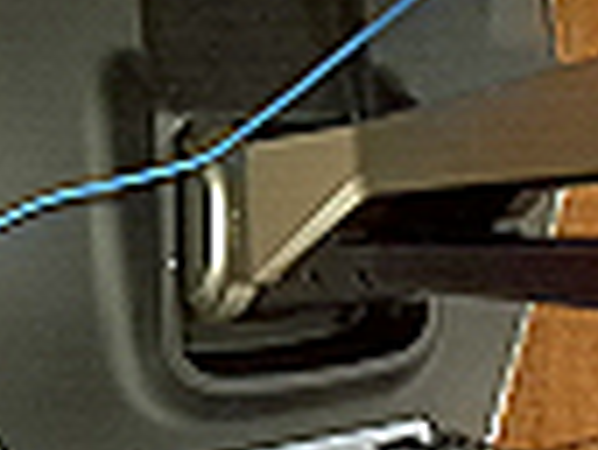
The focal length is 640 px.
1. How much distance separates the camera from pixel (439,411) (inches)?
20.0
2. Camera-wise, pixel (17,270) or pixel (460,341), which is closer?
pixel (17,270)
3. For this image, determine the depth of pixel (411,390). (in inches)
19.5
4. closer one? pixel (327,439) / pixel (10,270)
pixel (10,270)
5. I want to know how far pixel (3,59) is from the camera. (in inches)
14.5
